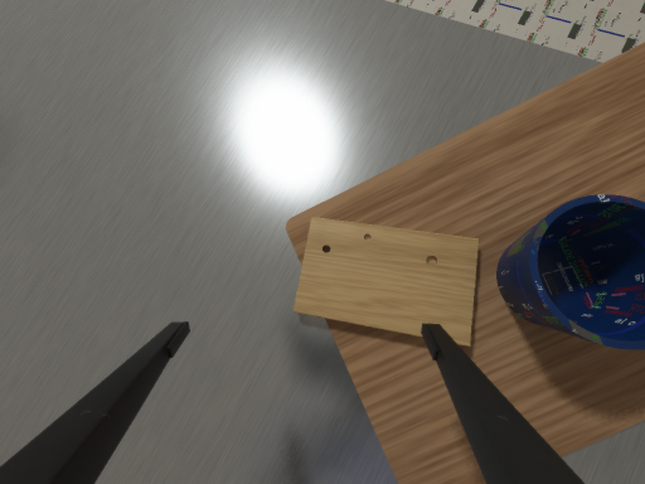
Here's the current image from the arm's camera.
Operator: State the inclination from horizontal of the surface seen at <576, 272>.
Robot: 0°.
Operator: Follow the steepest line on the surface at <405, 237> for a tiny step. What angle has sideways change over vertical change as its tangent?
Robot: 90°.
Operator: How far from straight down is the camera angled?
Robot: 15°.
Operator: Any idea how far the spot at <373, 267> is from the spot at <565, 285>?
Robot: 0.12 m.
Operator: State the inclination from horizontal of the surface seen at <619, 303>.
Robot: 84°.
